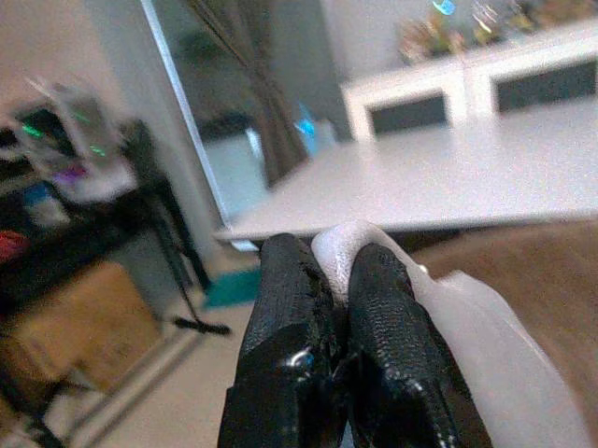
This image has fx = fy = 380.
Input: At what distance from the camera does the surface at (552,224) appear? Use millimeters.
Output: That's 462 mm.
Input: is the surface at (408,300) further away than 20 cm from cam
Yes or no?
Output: no
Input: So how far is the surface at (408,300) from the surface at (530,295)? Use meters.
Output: I get 0.413 m.
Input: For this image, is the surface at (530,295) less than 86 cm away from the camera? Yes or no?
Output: yes
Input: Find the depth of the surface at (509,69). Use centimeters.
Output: That's 96.3 cm.
